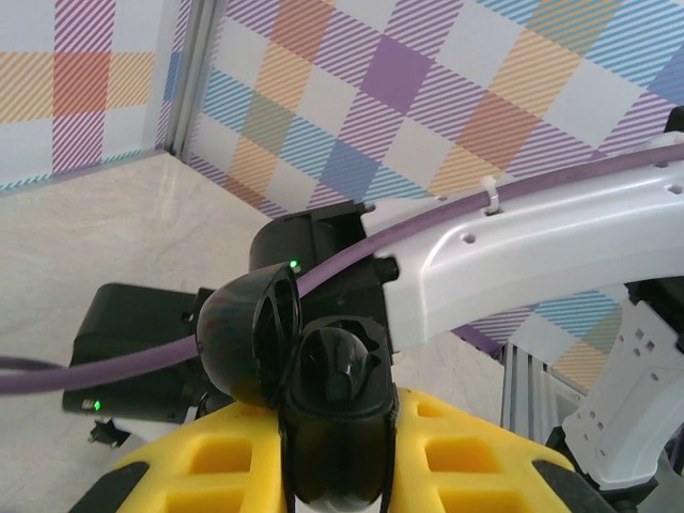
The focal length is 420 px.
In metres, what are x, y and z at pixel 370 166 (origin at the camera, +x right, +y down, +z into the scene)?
(0.059, -0.158, 0.722)

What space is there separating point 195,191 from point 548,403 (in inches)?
26.53

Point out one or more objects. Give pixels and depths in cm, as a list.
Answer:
- black charging case (337,461): 6.9 cm

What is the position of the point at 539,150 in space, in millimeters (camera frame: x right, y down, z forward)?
(300, -159, 615)

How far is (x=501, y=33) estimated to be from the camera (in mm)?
574

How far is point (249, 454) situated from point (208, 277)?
0.528m

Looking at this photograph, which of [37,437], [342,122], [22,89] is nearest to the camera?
[37,437]

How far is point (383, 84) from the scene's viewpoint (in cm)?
66.0

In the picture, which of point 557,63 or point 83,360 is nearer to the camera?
point 83,360

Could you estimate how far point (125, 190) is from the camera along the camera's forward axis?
641 mm

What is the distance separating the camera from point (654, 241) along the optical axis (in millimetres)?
189

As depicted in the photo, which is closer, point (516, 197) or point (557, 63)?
point (516, 197)

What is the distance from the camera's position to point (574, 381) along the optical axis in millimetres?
735

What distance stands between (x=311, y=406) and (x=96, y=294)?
0.182 m

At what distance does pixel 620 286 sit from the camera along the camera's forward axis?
64.5 centimetres

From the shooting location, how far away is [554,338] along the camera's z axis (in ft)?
2.360

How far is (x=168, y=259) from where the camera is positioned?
0.567 m

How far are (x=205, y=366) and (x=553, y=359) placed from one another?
2.598 feet
